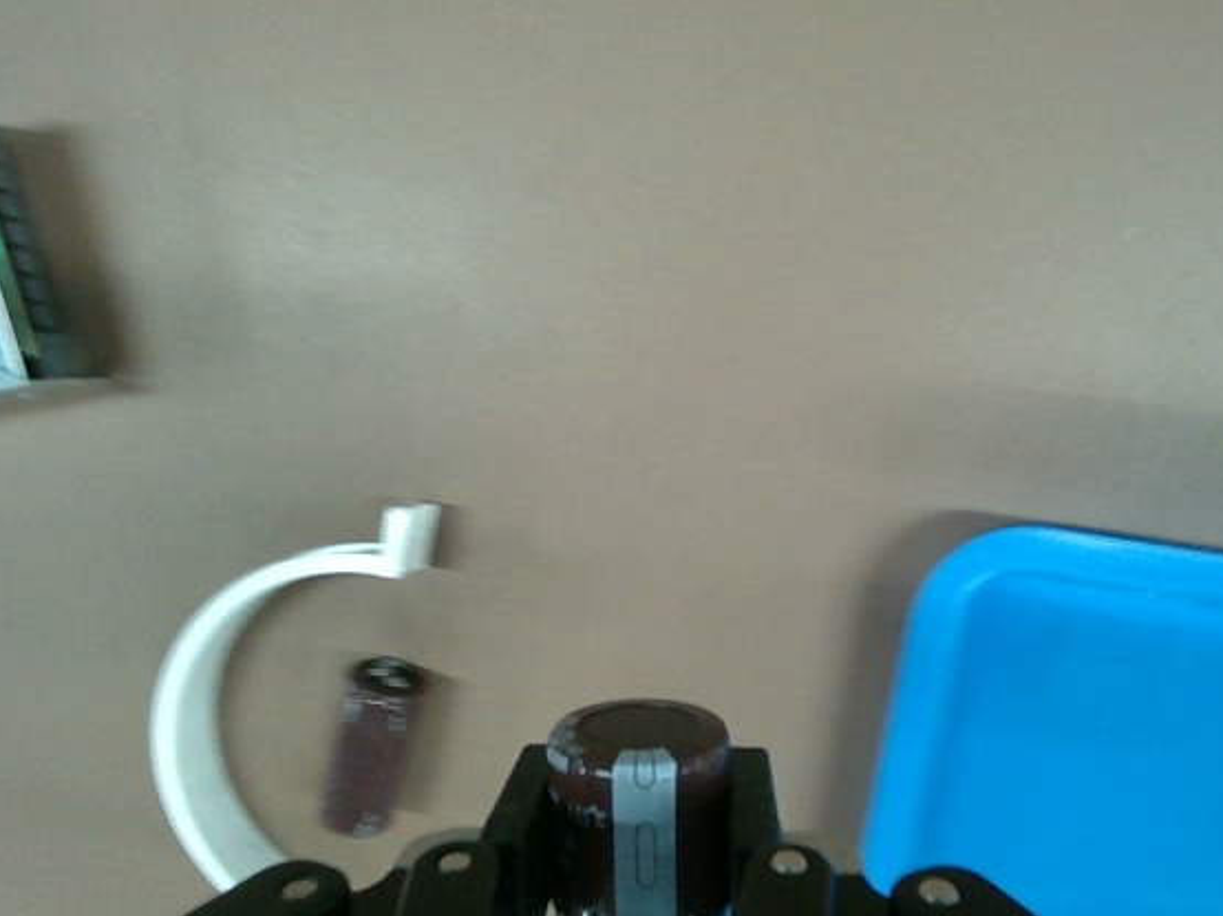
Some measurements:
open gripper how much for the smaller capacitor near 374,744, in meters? About 0.028 meters across.
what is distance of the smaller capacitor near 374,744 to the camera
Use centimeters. Approximately 31.3 centimeters.
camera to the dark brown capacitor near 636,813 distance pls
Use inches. It's roughly 5.1 inches from the lens.
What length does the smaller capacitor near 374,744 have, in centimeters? Looks like 6.7 centimeters.
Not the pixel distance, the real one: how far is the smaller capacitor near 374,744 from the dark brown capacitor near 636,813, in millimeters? Roughly 218 millimeters in a straight line.
